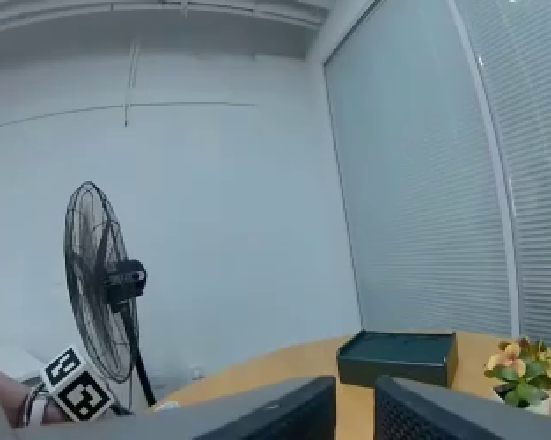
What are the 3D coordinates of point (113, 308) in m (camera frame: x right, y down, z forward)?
(-0.698, 0.349, 1.073)

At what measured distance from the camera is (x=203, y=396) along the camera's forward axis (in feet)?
1.942

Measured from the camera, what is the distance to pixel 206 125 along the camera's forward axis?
1945 mm

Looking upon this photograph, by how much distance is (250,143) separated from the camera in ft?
6.492

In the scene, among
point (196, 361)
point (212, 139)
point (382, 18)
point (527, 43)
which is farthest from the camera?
point (212, 139)

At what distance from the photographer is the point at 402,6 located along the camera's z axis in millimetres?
1090

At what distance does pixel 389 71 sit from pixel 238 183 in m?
1.195

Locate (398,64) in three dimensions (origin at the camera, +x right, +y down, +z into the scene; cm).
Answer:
(57.5, -81.9, 116.6)

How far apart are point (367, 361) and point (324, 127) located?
178.5 centimetres

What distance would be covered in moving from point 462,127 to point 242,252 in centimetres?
147.5

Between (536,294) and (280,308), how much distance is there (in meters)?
1.514

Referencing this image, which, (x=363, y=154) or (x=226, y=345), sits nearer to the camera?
(x=363, y=154)

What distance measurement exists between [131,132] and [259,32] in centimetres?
137.4

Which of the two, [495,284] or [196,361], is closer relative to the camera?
[495,284]

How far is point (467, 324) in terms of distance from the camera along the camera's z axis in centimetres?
85.9

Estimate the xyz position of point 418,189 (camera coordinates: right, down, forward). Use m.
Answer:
(0.654, -0.158, 1.119)

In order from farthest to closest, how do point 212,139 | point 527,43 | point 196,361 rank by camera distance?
point 212,139, point 196,361, point 527,43

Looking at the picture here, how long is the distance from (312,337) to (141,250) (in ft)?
4.192

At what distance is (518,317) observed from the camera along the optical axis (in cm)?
62.7

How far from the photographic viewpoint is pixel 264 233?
73.73 inches

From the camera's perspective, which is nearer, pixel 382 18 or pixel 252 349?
pixel 382 18

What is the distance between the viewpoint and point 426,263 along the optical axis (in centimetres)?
108.5

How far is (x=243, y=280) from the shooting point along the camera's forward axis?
1.791 m
